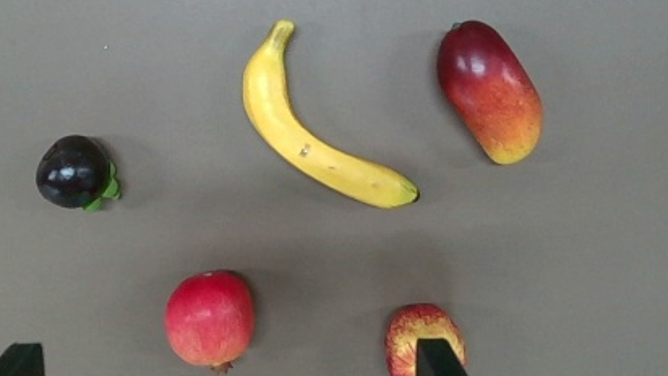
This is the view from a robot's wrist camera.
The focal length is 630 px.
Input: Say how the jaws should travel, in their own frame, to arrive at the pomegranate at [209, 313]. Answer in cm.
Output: It's 4.3 cm to the left, 12.9 cm down and 34.1 cm forward in the gripper's frame.
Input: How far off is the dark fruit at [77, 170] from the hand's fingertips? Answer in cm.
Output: The gap is 38.8 cm.
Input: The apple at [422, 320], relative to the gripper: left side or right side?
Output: Right, as far as I can tell.
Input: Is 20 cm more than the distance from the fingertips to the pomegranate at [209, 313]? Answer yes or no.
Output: No.
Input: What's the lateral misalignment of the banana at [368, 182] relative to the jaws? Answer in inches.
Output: Roughly 3.4 in to the right.
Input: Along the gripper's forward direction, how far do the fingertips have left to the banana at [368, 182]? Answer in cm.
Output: Something like 35.3 cm.
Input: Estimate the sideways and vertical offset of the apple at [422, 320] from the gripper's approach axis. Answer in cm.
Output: Aligning the claw with the apple at [422, 320] in the end effector's frame takes 13.4 cm to the right and 14.0 cm down.
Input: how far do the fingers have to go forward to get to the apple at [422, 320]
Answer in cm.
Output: About 35.3 cm.
